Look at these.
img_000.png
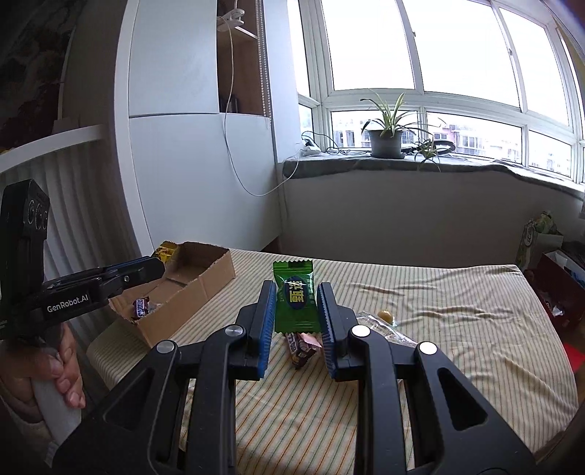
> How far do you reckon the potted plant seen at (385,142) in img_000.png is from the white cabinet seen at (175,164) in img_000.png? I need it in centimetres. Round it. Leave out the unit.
71
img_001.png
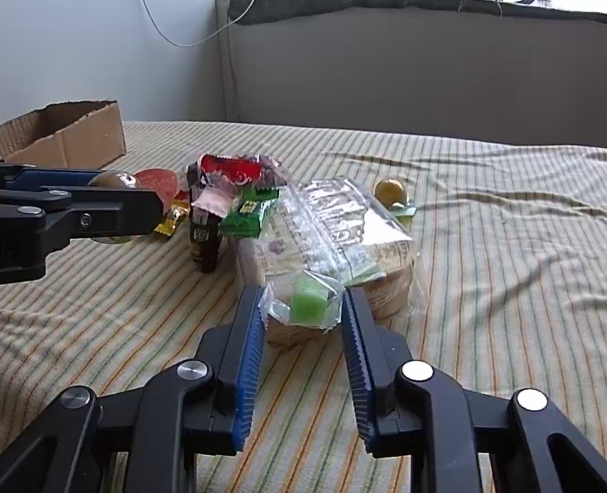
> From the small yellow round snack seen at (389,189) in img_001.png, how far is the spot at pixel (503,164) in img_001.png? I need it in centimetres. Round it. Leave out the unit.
15
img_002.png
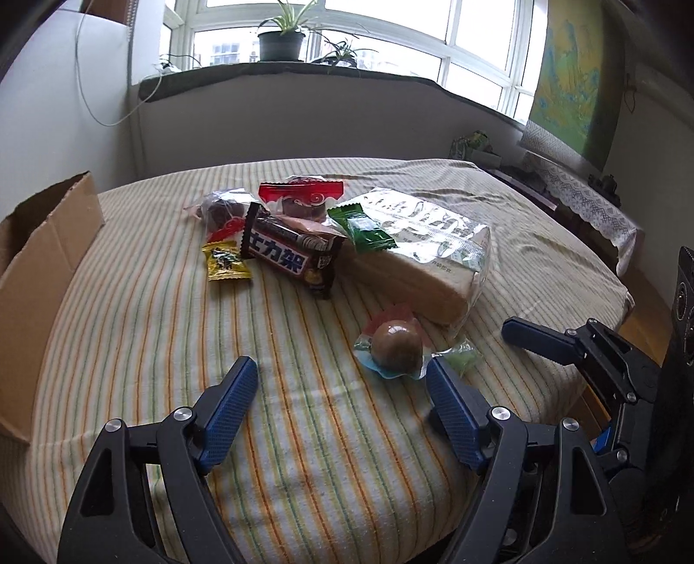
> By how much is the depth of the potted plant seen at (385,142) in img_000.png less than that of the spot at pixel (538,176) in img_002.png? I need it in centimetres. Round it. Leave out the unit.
14
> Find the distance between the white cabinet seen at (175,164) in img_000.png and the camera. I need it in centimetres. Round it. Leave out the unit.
47
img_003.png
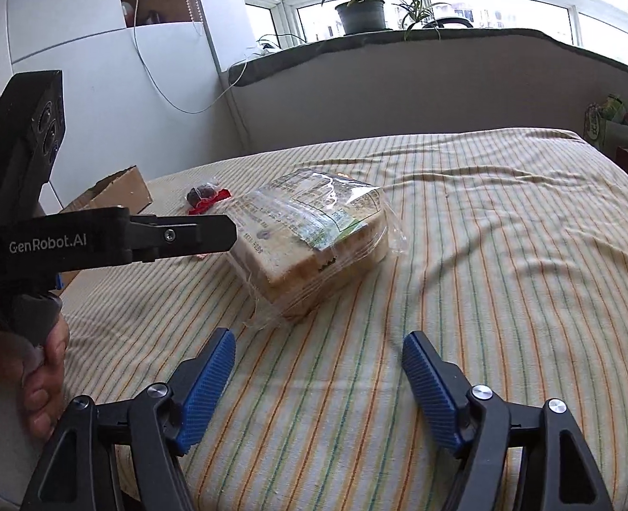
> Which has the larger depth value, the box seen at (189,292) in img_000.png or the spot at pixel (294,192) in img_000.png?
spot at pixel (294,192) in img_000.png
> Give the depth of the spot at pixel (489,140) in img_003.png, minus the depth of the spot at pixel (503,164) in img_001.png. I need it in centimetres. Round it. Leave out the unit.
-6
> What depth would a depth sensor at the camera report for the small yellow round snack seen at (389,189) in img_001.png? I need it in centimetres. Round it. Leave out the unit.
28
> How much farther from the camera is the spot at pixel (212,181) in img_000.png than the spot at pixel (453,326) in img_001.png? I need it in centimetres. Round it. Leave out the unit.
42
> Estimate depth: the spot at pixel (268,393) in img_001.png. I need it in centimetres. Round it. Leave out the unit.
16
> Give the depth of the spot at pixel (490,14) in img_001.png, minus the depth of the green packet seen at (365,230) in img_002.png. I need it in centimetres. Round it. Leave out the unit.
45
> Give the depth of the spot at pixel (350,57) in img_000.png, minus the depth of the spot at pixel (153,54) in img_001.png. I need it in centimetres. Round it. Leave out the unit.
57
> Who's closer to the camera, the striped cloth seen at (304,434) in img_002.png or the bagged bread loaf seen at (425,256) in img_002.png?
striped cloth
